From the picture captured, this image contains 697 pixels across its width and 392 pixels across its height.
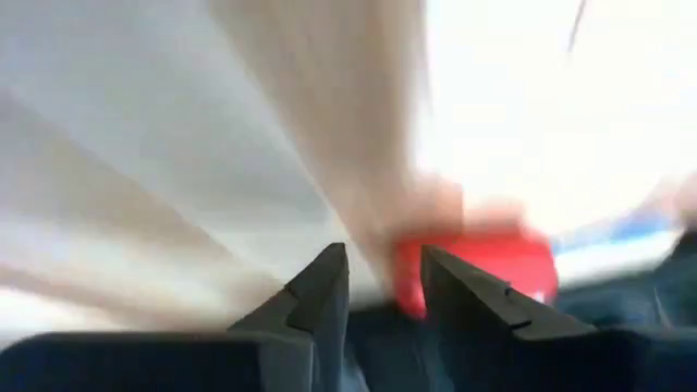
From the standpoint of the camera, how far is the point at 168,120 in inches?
2.96

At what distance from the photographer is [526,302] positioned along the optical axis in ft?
0.222

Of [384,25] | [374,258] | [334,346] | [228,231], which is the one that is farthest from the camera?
[374,258]

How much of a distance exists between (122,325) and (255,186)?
0.558ft

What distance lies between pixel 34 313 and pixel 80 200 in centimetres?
12.1

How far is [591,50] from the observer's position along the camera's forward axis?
74mm

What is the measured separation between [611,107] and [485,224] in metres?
0.066

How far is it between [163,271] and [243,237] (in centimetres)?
4.6

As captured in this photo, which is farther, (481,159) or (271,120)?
(481,159)

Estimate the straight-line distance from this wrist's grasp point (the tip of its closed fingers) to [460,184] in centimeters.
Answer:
3.4

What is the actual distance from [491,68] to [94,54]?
0.075m

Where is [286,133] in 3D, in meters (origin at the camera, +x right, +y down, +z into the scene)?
(-0.016, -0.015, 0.083)

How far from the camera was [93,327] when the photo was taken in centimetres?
20.0

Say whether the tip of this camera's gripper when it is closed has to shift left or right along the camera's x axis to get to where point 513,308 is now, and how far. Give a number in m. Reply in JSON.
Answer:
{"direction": "right", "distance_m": 0.019}

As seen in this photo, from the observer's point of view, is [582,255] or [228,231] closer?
[228,231]

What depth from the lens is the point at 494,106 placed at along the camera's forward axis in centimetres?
8.5

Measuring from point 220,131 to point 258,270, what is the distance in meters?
0.093

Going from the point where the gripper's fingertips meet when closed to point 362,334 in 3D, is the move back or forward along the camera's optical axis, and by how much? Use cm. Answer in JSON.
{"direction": "forward", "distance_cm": 7.4}

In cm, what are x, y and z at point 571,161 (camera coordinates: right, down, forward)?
(7.0, -1.2, 11.3)

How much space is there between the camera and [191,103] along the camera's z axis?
0.237ft

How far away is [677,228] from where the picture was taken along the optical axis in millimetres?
170

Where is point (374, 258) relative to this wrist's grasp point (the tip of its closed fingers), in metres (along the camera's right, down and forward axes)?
(-0.001, 0.009, 0.054)

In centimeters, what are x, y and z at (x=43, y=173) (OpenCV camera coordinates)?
(-7.4, -0.6, 8.4)

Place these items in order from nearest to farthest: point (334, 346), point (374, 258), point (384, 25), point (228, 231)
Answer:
point (384, 25), point (334, 346), point (228, 231), point (374, 258)

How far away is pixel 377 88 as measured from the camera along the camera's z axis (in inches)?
2.97

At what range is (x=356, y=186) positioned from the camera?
0.109m
